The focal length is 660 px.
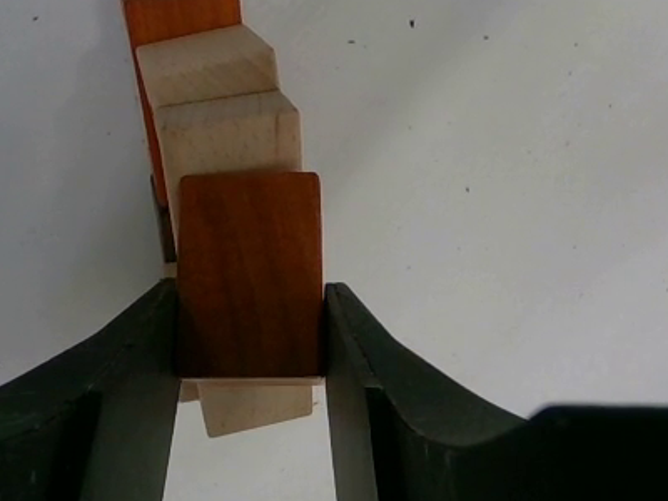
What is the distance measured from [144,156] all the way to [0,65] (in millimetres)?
50

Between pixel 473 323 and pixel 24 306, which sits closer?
pixel 24 306

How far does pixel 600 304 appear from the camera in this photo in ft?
1.039

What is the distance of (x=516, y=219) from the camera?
273 millimetres

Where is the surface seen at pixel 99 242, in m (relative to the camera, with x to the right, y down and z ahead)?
(-0.080, -0.003, 0.217)

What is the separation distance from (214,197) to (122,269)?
10.4 cm

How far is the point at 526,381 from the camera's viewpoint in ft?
1.073

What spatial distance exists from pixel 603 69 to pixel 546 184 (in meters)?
0.048

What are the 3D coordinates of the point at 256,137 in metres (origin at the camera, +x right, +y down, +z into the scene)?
(-0.016, -0.024, 0.136)

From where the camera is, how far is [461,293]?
28.4cm

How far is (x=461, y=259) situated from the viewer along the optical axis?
0.274 meters

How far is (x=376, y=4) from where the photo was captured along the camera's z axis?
0.682ft

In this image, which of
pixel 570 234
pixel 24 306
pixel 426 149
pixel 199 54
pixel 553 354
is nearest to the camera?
pixel 199 54

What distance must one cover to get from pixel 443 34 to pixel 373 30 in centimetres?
2.6

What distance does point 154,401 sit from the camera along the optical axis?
0.113 metres

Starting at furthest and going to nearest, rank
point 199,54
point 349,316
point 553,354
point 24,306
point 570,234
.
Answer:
point 553,354
point 570,234
point 24,306
point 199,54
point 349,316

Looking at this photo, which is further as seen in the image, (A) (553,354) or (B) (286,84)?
(A) (553,354)

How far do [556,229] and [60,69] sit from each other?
8.06 inches

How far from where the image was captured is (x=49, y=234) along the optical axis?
0.688 feet

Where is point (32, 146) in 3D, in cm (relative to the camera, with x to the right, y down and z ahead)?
(-9.3, -3.2, 19.3)

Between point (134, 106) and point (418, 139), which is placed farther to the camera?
point (418, 139)

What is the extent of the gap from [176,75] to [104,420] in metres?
0.085

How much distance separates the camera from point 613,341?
13.14 inches
